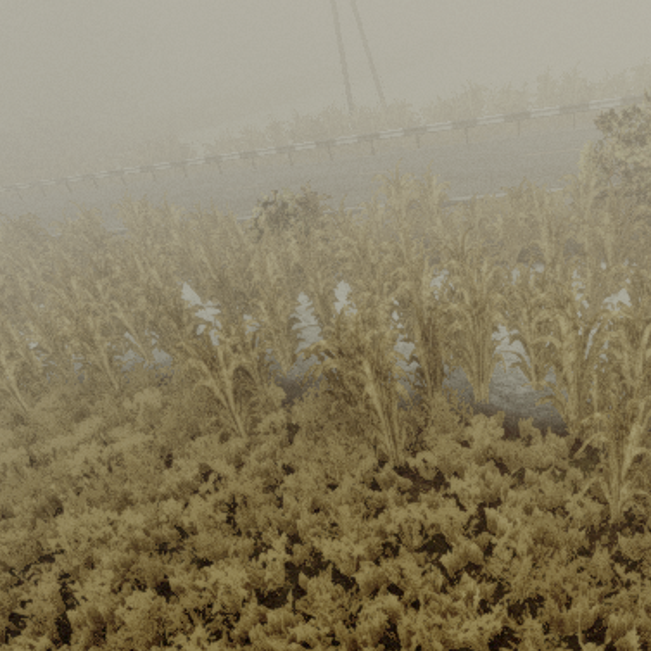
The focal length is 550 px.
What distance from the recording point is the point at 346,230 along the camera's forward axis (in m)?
12.0

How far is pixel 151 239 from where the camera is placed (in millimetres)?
15637

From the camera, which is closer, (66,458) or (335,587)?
(335,587)

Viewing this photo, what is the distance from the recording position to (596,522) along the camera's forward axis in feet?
17.6

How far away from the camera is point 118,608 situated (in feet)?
19.2

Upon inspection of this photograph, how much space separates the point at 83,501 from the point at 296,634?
3.66 meters

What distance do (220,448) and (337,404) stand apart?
1771mm

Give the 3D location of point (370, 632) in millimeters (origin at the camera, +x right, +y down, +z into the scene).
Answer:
(423, 2922, 4848)

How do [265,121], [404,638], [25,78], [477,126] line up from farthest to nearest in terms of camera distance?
[25,78] > [265,121] > [477,126] > [404,638]

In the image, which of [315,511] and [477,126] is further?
[477,126]

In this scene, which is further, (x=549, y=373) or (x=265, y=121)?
(x=265, y=121)

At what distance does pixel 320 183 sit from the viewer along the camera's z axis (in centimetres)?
2106

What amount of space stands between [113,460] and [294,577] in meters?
4.15

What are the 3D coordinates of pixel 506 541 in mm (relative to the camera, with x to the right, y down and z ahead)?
(1835, 2187, 5192)

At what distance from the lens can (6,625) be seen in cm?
611

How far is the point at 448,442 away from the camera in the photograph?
271 inches

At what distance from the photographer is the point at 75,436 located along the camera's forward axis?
362 inches

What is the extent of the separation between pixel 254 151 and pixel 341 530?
2318 cm

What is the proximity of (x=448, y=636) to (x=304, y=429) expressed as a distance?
382 cm

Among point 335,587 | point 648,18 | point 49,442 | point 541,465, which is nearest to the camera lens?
point 335,587
